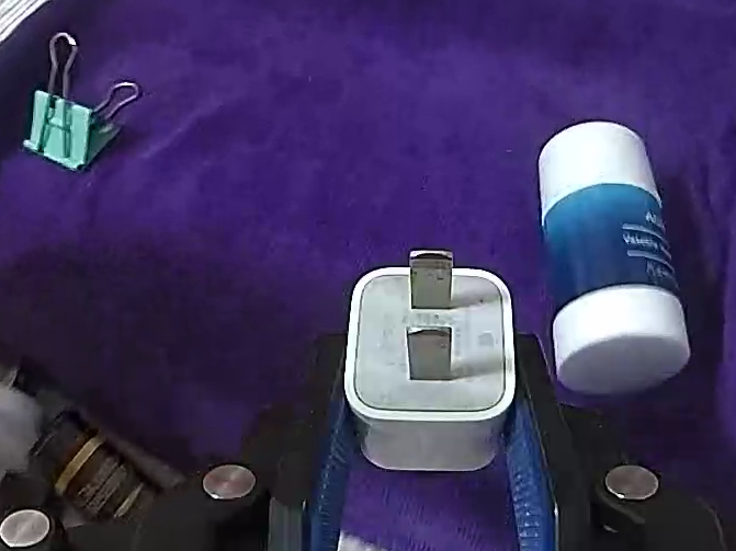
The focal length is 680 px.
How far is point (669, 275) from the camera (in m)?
0.172
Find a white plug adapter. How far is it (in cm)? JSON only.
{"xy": [431, 329], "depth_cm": 10.1}
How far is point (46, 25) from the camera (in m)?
0.288
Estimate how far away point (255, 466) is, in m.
0.083
